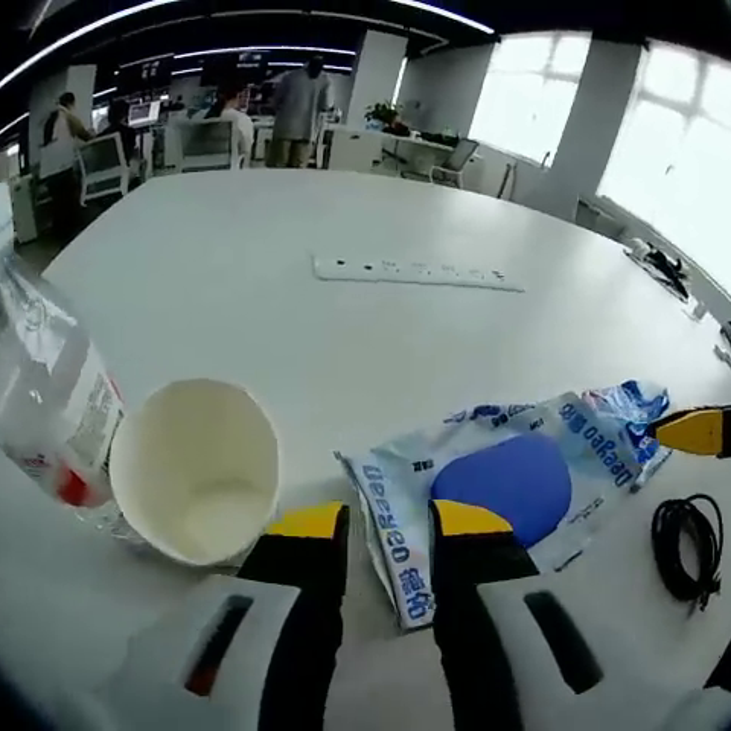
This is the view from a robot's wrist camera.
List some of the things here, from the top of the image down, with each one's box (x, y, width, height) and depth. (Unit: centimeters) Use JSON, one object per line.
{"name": "green potted plant", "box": [366, 102, 33, 27], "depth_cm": 267.7}
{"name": "office chair", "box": [177, 119, 64, 53], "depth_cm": 149.7}
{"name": "office chair", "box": [401, 139, 79, 50], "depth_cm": 254.9}
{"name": "white power strip", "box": [312, 256, 212, 36], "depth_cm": 34.9}
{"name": "white paper cup", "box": [110, 379, 169, 186], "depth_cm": 13.6}
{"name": "blue and white plastic packet", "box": [582, 379, 90, 113], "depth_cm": 28.3}
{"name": "blue and white plastic packet", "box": [335, 391, 308, 238], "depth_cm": 20.1}
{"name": "blue oval object", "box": [431, 433, 140, 114], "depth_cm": 19.3}

